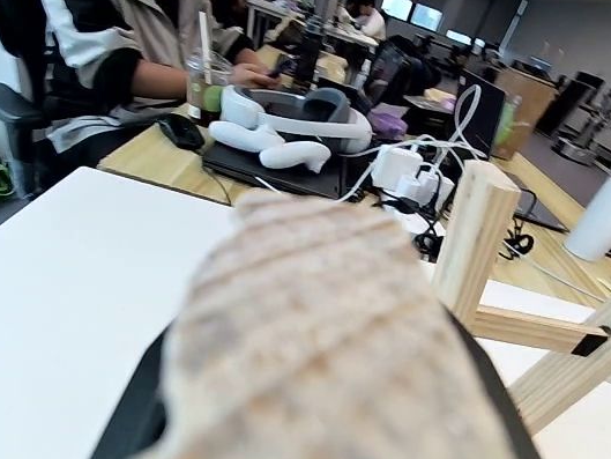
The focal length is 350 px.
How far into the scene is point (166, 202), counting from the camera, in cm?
48.3 cm
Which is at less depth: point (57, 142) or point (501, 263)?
point (501, 263)
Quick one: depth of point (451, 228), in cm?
20.8 cm
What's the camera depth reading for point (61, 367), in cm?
27.3 cm
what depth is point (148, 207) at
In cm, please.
46.5 cm
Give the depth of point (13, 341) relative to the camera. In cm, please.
27.9 cm
